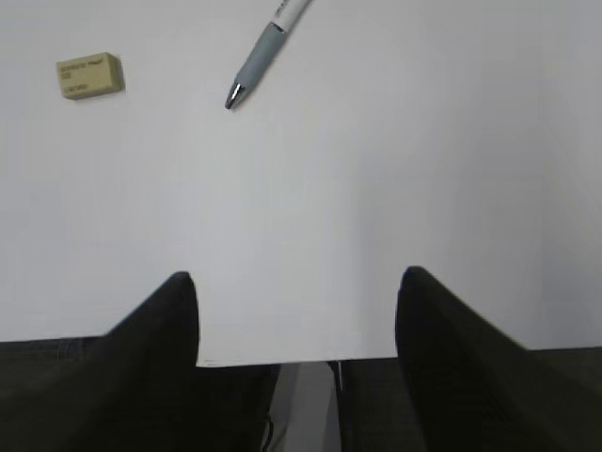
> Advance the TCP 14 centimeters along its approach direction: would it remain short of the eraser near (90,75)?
Yes
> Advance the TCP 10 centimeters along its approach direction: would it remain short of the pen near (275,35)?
Yes
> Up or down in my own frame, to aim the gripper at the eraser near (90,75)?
Shift up.
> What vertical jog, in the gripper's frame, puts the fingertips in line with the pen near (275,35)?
It's 2.1 inches up.
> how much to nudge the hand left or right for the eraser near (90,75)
Best guess: 4.6 inches left.
